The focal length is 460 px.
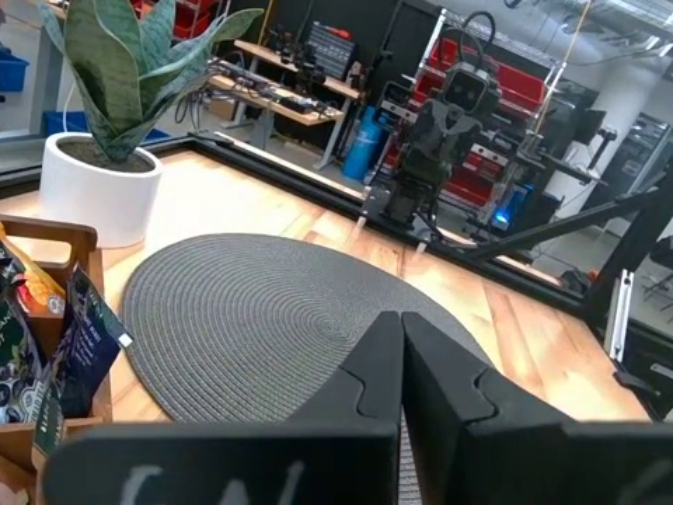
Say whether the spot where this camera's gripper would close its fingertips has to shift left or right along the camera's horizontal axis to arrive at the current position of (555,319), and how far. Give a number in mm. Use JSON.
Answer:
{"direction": "right", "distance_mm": 333}

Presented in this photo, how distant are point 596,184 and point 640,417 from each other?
4113 mm

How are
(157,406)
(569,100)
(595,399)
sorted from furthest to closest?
(569,100) → (595,399) → (157,406)

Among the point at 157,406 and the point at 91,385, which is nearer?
the point at 91,385

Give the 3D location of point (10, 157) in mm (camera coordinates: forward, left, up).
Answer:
(2398, 1668, 485)

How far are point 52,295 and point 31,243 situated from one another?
0.135 metres

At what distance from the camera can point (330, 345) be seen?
16.14 inches

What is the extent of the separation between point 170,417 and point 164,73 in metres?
0.262

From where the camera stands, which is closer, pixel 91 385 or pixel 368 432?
pixel 368 432

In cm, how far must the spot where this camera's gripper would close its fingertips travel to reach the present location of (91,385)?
16.6

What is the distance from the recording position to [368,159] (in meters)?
4.522

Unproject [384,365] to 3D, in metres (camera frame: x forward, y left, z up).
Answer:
(0.075, -0.008, -0.019)

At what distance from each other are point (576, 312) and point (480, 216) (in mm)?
3561

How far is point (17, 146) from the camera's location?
2532 mm

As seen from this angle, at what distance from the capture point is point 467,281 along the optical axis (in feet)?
2.321

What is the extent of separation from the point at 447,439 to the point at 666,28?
5.510 meters

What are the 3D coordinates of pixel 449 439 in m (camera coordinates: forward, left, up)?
(0.064, -0.016, -0.027)

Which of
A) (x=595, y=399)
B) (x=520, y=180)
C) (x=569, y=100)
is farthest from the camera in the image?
(x=569, y=100)

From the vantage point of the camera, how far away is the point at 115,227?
420mm

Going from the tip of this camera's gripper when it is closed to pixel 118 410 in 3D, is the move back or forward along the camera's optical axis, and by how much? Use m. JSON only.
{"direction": "forward", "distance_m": 0.167}

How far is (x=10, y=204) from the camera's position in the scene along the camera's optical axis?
429mm

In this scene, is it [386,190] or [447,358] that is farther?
[386,190]

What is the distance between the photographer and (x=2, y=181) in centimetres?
43.2

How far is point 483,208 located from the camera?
13.576 ft

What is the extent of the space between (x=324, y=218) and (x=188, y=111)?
291.7 cm

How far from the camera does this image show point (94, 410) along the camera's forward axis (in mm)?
209

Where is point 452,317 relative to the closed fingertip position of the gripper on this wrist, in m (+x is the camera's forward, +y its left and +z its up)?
(0.446, -0.128, -0.061)
